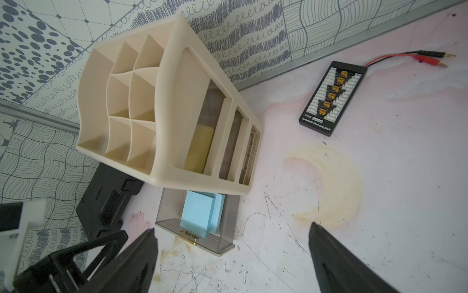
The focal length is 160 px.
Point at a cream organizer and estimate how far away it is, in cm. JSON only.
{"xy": [171, 126], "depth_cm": 15.8}
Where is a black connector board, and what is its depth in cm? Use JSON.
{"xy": [330, 99], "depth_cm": 33.2}
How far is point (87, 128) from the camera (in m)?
0.27
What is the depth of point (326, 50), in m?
0.40
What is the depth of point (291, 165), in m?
0.35
